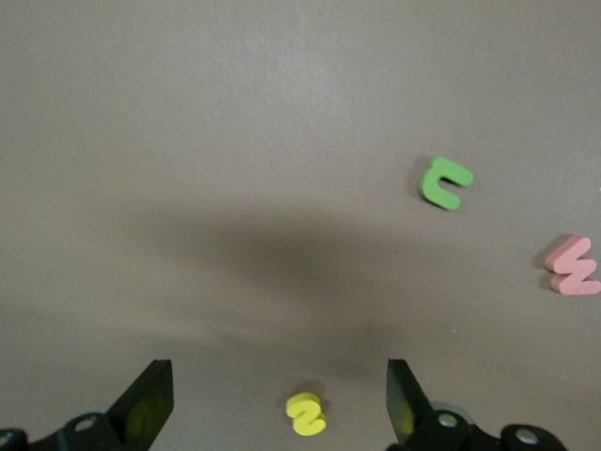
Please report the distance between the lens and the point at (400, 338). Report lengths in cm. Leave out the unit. 21.8
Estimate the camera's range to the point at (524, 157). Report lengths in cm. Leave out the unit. 19.9
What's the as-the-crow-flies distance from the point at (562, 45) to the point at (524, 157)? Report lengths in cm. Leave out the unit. 5.8
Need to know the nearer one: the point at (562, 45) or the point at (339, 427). point at (562, 45)
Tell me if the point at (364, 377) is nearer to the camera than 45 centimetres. Yes
